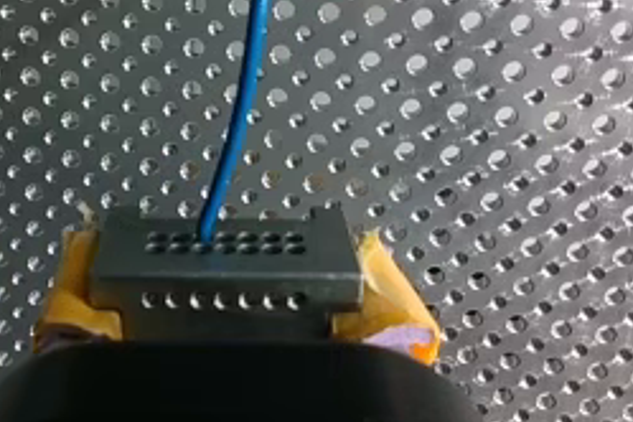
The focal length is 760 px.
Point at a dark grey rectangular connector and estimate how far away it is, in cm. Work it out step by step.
Location: (258, 285)
Edge pixels: (92, 274), (359, 274)
Size in the image = 359 - 92 = 267 px
Physical size: about 4.1 cm
Distance from the camera = focal length * physical size / size in the image = 760 * 4.1 / 267 = 11.7 cm
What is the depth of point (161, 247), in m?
0.12
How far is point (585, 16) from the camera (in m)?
0.32
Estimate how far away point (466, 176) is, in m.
0.35
